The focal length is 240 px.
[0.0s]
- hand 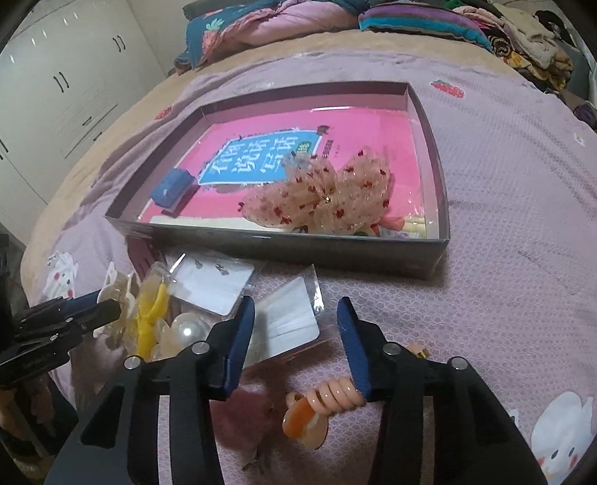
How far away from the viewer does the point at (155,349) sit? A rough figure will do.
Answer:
13cm
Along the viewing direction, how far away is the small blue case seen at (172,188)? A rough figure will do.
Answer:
20cm
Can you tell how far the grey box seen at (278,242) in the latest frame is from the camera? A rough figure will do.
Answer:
13cm
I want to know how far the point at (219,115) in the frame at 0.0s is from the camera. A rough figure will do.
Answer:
31cm
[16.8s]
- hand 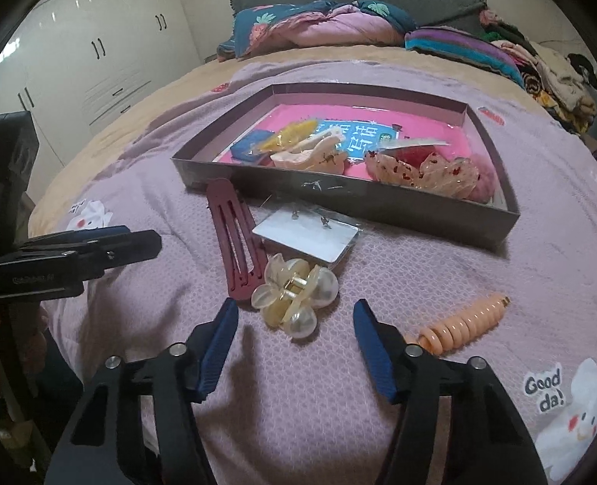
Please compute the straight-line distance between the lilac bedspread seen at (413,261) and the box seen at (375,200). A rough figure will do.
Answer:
5cm
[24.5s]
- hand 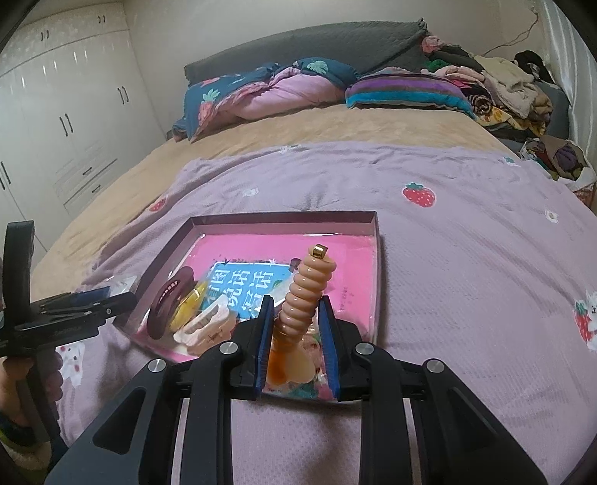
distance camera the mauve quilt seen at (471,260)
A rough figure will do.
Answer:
23cm
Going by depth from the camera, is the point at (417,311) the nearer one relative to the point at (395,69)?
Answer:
yep
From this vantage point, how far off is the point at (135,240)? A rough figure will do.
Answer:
40cm
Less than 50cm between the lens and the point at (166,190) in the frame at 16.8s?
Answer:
yep
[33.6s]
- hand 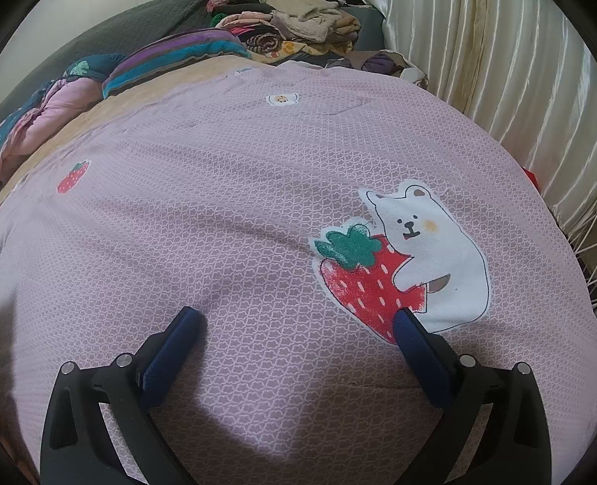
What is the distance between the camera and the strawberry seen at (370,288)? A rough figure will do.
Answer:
10cm
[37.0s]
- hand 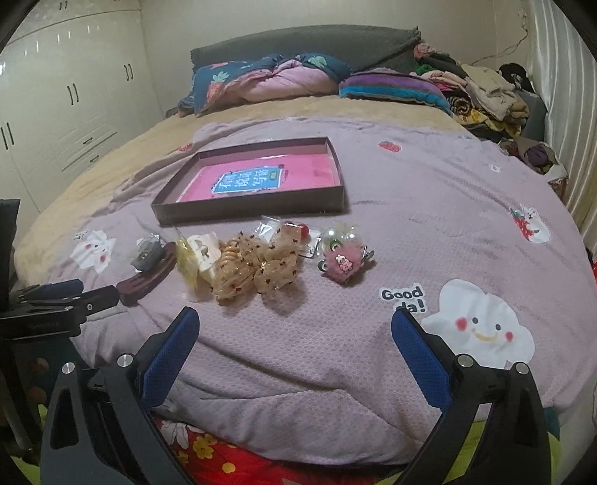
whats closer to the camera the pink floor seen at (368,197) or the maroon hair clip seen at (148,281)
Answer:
the maroon hair clip
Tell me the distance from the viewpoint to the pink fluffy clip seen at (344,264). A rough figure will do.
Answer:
23cm
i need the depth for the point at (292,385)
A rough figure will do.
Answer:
18cm
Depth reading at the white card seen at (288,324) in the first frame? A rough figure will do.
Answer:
12cm
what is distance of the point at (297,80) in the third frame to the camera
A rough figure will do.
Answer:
102cm
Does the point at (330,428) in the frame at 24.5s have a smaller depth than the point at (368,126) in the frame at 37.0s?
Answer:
yep
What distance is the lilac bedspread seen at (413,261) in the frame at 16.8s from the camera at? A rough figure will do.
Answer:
14cm
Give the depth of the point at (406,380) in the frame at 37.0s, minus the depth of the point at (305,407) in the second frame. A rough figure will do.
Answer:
6cm
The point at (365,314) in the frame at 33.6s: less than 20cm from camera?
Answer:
yep
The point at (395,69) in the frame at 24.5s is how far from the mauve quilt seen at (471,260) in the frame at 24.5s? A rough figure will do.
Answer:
137cm
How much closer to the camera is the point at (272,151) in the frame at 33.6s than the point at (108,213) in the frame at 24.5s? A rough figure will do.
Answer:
52cm
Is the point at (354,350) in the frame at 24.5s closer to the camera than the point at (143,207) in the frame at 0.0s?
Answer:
yep
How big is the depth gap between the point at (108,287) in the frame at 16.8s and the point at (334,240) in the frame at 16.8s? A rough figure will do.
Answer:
2cm
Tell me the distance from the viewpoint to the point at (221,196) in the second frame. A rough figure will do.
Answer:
18cm
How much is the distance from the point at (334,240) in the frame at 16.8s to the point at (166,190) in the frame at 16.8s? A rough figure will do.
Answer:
20cm
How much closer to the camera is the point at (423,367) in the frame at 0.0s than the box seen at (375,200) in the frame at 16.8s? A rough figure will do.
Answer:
8cm
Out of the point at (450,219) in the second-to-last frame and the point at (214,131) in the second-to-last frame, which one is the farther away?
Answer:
the point at (214,131) in the second-to-last frame
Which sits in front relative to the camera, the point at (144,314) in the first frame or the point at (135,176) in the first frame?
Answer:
the point at (144,314) in the first frame
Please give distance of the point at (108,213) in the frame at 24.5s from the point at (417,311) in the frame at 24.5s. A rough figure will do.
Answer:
97cm
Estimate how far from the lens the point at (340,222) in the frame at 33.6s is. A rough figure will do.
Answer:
11cm
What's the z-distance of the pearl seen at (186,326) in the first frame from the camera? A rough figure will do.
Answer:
12cm
